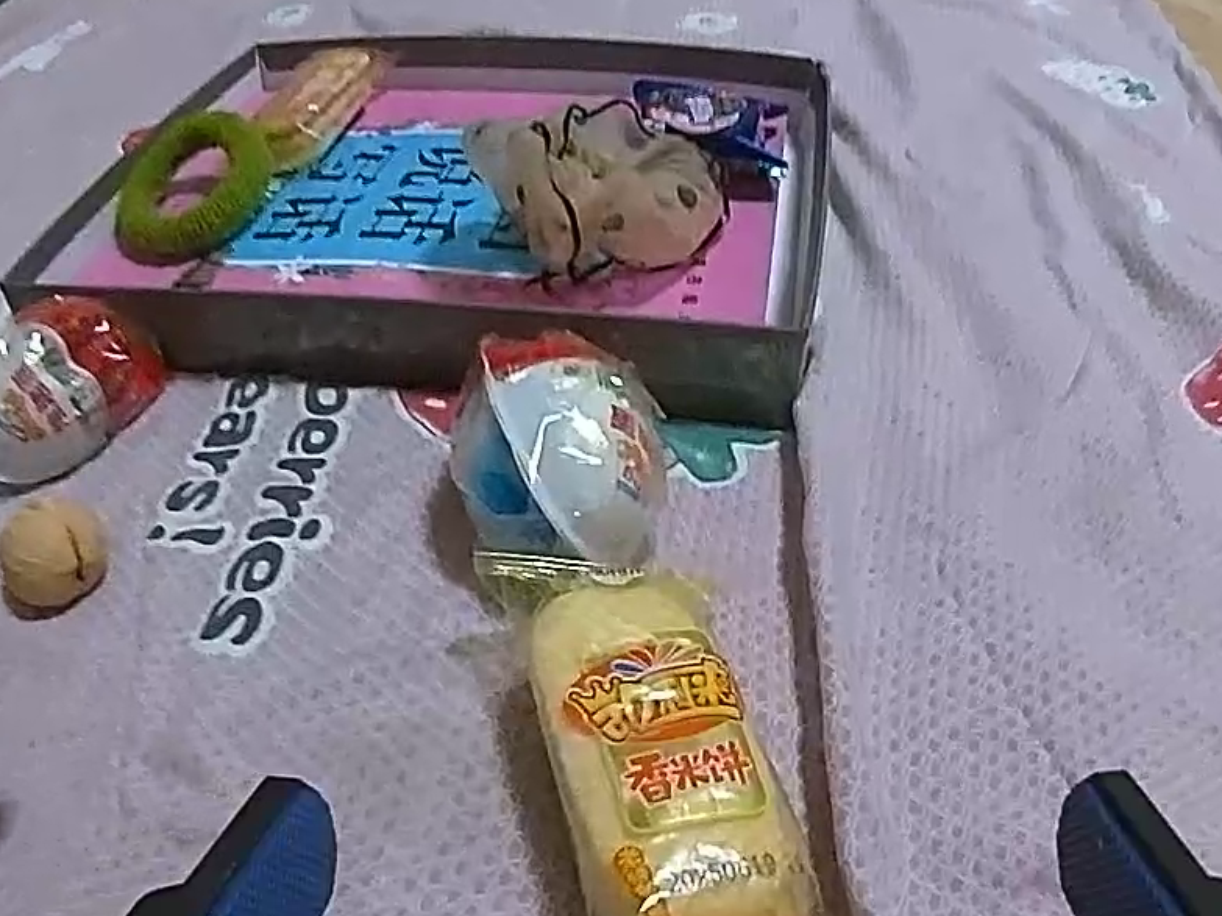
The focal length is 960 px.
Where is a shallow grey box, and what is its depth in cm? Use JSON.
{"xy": [433, 340], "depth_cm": 28.7}
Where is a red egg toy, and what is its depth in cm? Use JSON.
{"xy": [58, 387], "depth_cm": 24.8}
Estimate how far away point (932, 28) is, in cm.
52.1
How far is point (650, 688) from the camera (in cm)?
18.2
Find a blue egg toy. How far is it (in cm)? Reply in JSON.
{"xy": [557, 450], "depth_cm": 21.4}
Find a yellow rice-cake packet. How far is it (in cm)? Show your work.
Position in the image: (682, 801)
Edge pixels: (569, 827), (781, 786)
Size in the image = √((781 − 569)² + (827 − 786)²) = 216 px
Physical size ≈ 3.9 cm
Distance = focal length × physical size / size in the image = 960 × 3.9 / 216 = 17.3 cm
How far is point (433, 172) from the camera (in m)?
0.387
